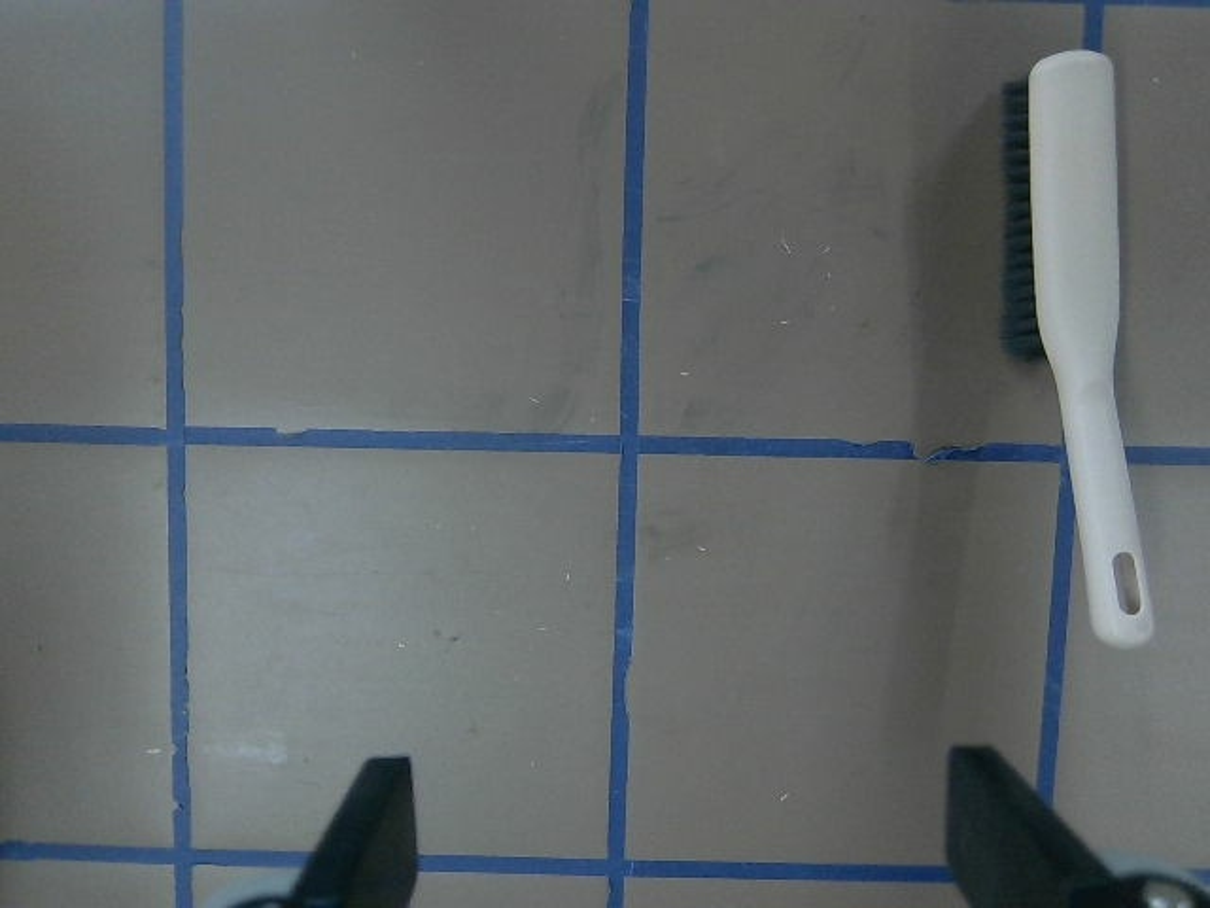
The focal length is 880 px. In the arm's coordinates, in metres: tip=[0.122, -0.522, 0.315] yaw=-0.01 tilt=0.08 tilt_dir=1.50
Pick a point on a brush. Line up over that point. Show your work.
Brush: pixel (1080, 322)
Spot straight below the gripper: (634, 551)
Gap right in the image ≈ 0.210 m
Gap up in the image ≈ 0.111 m
Image right, in the arm's axes = (cos(yaw), sin(yaw)) = (cos(-0.01), sin(-0.01)) = (1.000, -0.010)
Image up, in the arm's axes = (-sin(yaw), cos(yaw)) = (0.010, 1.000)
Move = gap right × image right + gap up × image up = 0.210 × (1.000, -0.010) + 0.111 × (0.010, 1.000) = (0.211, 0.109) m
Target = tip + move = (0.122, -0.522) + (0.211, 0.109) = (0.333, -0.413) m
Distance to move = √(0.211² + 0.109²) = 0.237 m
Lined up before moving (within 0.02 m)? 0.237 ≥ 0.02, so no
